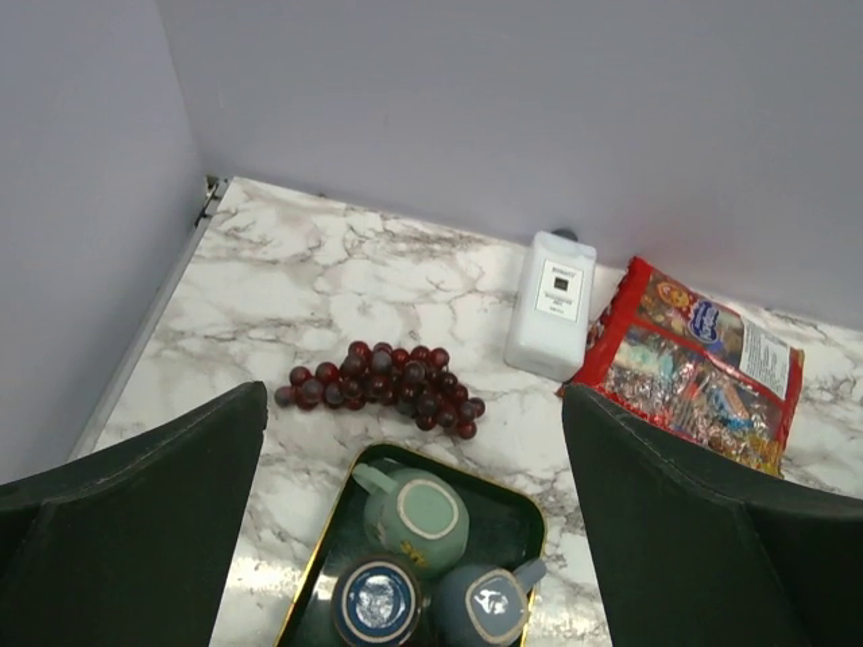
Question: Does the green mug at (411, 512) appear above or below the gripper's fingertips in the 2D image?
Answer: below

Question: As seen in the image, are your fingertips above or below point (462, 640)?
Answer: above

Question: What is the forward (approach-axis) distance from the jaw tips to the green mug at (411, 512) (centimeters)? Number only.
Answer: 7.3

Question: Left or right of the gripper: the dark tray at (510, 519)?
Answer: right

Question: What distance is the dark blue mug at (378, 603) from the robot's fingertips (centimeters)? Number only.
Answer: 27.0

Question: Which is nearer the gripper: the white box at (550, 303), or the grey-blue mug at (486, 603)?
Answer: grey-blue mug

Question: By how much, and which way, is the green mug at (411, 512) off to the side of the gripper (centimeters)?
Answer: left: 1.2

